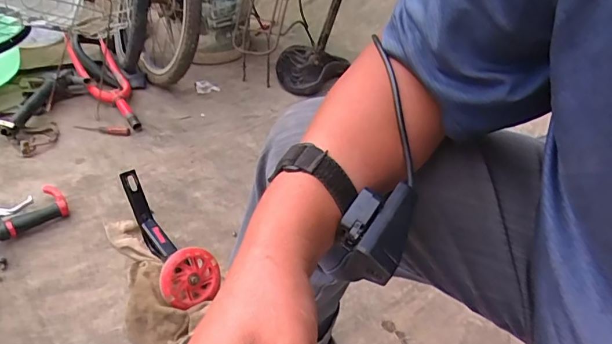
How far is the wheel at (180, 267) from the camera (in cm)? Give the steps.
Endpoints: (135, 170), (186, 309)
Actual size ≈ 28.2 cm
Apparent size = √((186 − 135)² + (309 − 170)²) = 148 px
Focal length ≈ 450 px
Distance from the camera = focal length × actual size ÷ apparent size = 450 × 28.2 ÷ 148 = 85.7 cm
